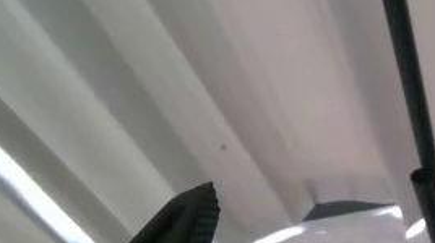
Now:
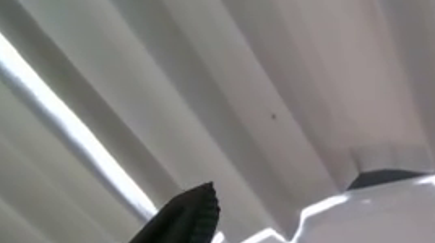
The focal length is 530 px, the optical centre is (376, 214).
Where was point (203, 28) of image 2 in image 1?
[143, 57]
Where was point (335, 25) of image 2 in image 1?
[286, 55]
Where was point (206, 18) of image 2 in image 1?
[147, 47]
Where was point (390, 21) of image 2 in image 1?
[345, 54]
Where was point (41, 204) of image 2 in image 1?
out of view
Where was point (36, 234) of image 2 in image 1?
out of view
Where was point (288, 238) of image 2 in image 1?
out of view
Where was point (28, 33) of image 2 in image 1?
out of view
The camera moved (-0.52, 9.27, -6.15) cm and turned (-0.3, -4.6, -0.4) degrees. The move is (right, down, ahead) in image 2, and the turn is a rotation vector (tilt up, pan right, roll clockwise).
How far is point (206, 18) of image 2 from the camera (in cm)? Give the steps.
In image 1: (147, 47)
Lens distortion: small
Corrected for the turn = (147, 47) rotated by (0.3, 4.6, 0.4) degrees = (197, 48)
Disparity in y = 48 - 18 = 30 px
Pixels from centre = 48 - 214 = -166 px
Depth = (focal length * move down - pixels from centre * move ahead) / disparity = (530 * 9.27 - (-166) * (-6.15)) / 30 = (4913.1 - 1020.9) / 30 = 3892.2 / 30 = 129.7 cm
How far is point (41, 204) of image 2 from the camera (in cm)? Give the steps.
In image 1: out of view, so can't triangulate
Depth ≈ 168.3 cm
